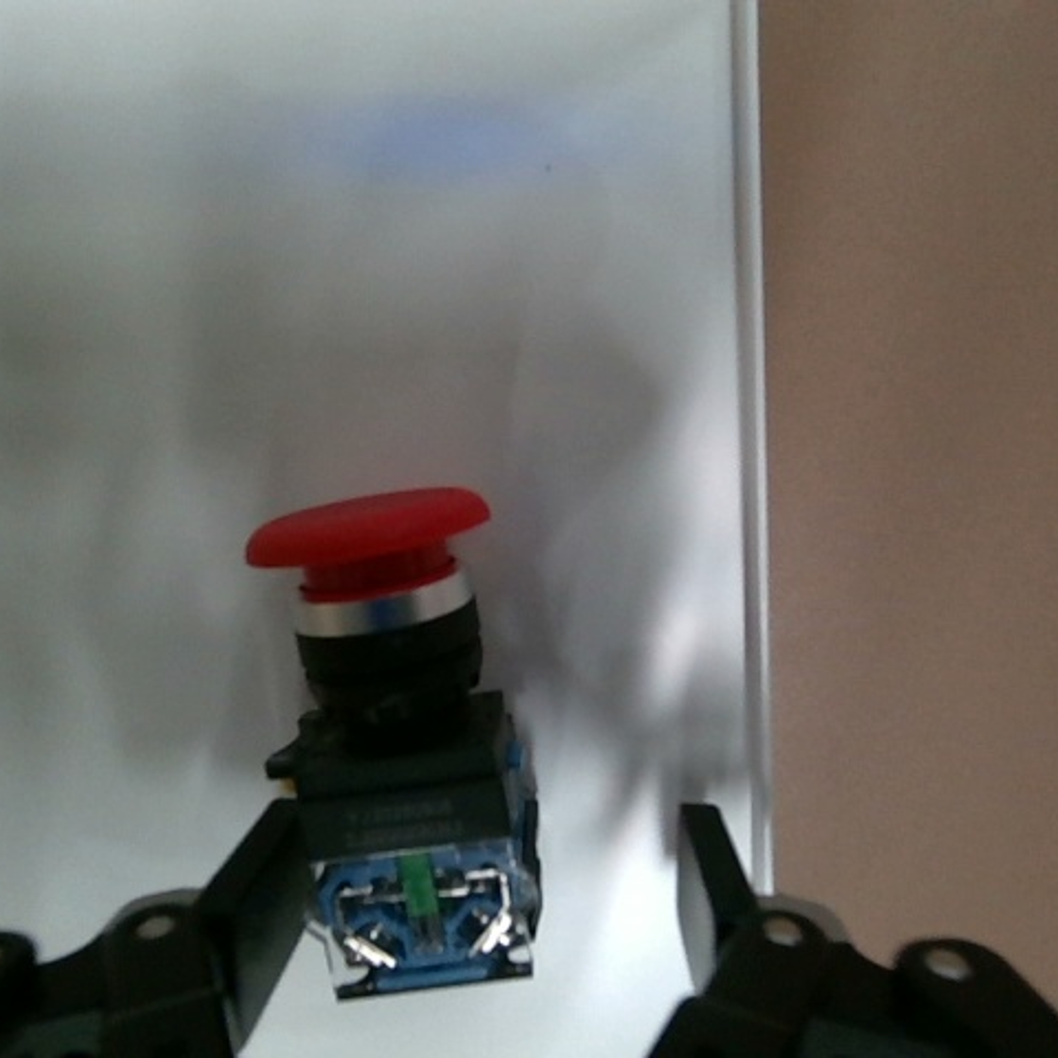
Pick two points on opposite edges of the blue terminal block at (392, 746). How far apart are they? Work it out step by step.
True size ≈ 4.0 cm
Edges: (267, 768), (512, 725)
Size in the image = sqrt((512 - 267)^2 + (768 - 725)^2) = 249 px
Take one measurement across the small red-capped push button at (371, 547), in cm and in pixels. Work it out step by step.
True size ≈ 3.2 cm
Edges: (260, 566), (462, 532)
Size in the image = sqrt((462 - 260)^2 + (566 - 532)^2) = 205 px
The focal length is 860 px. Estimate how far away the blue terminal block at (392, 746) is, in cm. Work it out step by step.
Distance from the camera = focal length * true size / size in the image = 860 * 4.0 / 249 = 13.8 cm
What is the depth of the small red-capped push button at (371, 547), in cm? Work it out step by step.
Distance from the camera = focal length * true size / size in the image = 860 * 3.2 / 205 = 13.4 cm
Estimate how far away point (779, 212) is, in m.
0.292
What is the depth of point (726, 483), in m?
0.158
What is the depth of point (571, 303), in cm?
15.6
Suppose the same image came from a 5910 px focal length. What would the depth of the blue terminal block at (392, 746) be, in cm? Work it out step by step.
Distance from the camera = focal length * true size / size in the image = 5910 * 4.0 / 249 = 94.9 cm
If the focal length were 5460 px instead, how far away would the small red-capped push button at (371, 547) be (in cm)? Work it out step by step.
Distance from the camera = focal length * true size / size in the image = 5460 * 3.2 / 205 = 85.2 cm
